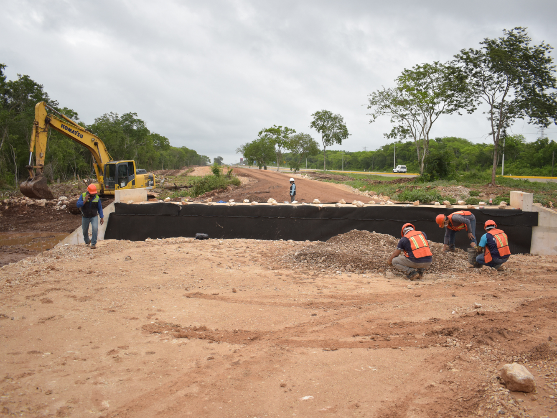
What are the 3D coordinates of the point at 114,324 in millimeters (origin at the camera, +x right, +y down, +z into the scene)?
(-2142, 1500, 4475)

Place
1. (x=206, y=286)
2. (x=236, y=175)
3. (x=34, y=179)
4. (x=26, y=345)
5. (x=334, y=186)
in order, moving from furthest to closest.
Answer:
(x=236, y=175), (x=334, y=186), (x=34, y=179), (x=206, y=286), (x=26, y=345)

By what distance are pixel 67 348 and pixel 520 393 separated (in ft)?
14.6

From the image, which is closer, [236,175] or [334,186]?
[334,186]

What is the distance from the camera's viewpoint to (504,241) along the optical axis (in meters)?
6.64

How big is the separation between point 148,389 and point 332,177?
35046mm

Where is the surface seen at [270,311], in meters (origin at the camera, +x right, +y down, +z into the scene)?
(-0.11, 1.47, 4.96)

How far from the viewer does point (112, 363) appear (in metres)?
3.52

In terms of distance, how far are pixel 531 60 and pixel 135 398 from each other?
2568 centimetres

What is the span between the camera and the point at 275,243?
9117mm

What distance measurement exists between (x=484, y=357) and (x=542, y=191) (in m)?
20.5

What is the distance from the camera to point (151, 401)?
294cm

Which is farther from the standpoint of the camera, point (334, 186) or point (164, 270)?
point (334, 186)

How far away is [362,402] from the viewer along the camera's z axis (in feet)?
9.66

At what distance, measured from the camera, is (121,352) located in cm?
375

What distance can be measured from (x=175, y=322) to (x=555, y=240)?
893cm

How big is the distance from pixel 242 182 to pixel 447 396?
96.7ft

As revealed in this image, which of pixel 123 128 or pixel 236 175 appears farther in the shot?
pixel 123 128

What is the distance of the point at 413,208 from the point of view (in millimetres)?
9072

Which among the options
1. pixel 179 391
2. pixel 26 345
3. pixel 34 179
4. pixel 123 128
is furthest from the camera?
pixel 123 128

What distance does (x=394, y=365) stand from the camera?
352 centimetres

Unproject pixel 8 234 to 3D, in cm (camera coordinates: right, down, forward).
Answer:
(-1058, 101, 1341)

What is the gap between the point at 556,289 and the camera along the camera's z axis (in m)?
5.74
